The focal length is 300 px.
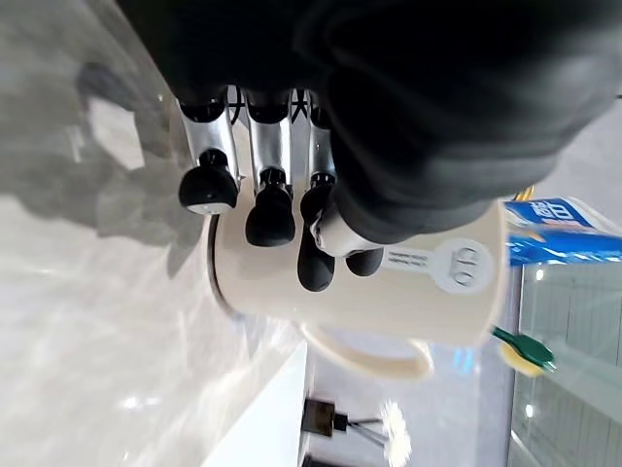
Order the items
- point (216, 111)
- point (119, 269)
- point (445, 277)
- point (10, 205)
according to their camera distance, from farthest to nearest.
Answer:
point (445, 277), point (216, 111), point (119, 269), point (10, 205)

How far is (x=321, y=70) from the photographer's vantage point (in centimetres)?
6.0

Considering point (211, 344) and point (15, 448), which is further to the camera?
point (211, 344)

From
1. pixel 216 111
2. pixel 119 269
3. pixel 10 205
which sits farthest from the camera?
pixel 216 111

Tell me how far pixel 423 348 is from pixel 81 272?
6.31 inches

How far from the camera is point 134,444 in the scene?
106mm

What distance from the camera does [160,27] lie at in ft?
0.20

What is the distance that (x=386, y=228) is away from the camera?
7.6 cm

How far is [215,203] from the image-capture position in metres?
0.12

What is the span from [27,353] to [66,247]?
25mm

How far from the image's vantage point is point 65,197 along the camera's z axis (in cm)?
7.3

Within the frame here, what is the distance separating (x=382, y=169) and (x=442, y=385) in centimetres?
53.9

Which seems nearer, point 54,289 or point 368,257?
point 54,289

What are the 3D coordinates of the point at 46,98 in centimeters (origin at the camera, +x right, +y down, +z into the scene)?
(-6.2, -3.4, 6.8)

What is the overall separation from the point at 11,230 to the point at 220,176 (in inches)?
2.81

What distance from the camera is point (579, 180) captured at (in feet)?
1.56

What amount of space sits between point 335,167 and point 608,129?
0.62 meters

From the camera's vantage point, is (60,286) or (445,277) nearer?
(60,286)

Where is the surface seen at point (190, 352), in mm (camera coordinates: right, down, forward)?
(-57, 45, 135)

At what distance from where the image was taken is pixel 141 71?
9.7 cm

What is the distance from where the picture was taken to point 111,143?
0.280ft

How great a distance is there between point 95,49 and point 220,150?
5.2 centimetres

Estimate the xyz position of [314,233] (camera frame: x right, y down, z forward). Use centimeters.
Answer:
(-0.2, -0.7, 11.3)
